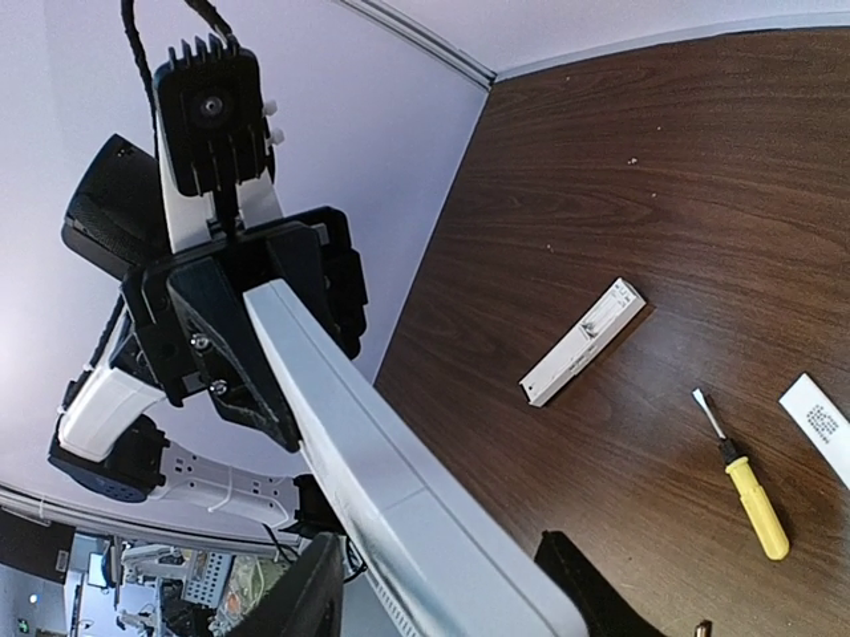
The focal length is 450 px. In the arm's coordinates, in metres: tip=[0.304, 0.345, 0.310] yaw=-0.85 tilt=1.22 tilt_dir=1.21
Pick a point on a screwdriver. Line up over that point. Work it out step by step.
Screwdriver: at (753, 498)
Where the gripper would land: (438, 556)
Offset right in the picture ≈ 0.000 m
Offset up in the picture ≈ 0.016 m
Picture right, in the arm's axes = (cos(yaw), sin(yaw)) = (cos(-0.85), sin(-0.85)) = (0.660, -0.751)
Picture up, in the arm's axes = (-sin(yaw), cos(yaw)) = (0.751, 0.660)
Move = offset right × picture right + offset up × picture up = 0.000 × (0.660, -0.751) + 0.016 × (0.751, 0.660) = (0.012, 0.011) m
Goal = tip + move = (0.304, 0.345) + (0.012, 0.011) = (0.316, 0.356) m
Distance to move = √(0.012² + 0.011²) = 0.016 m
Lined up before moving (within 0.02 m)? 0.016 < 0.02, so yes
